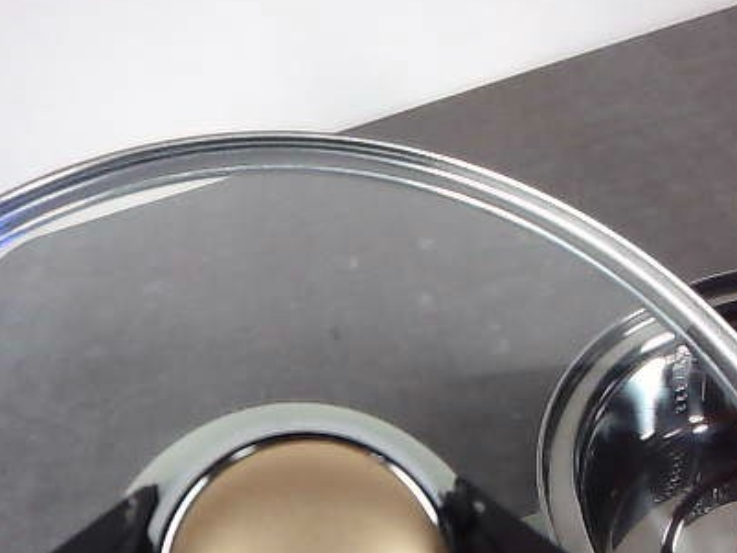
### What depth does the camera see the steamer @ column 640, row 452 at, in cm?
Approximately 42.9cm

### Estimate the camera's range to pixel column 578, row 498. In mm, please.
Approximately 368mm

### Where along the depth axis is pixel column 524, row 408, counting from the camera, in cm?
Approximately 56.9cm

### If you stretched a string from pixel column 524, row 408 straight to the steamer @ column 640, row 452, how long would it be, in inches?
Approximately 5.7in

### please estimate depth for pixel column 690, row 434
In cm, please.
Approximately 44.0cm

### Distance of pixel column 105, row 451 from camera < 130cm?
Yes

